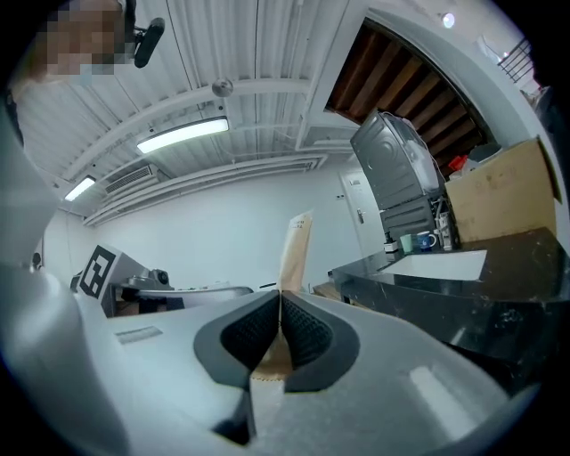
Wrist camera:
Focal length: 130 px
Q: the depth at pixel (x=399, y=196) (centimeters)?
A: 88.7 centimeters.
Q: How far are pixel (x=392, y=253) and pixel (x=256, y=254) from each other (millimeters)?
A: 1996 millimeters.
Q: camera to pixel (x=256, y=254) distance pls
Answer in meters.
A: 2.303 meters.
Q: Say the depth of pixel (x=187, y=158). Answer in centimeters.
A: 186.2 centimeters.
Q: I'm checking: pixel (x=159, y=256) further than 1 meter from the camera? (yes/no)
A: Yes.
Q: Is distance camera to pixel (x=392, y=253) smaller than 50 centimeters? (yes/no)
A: No.
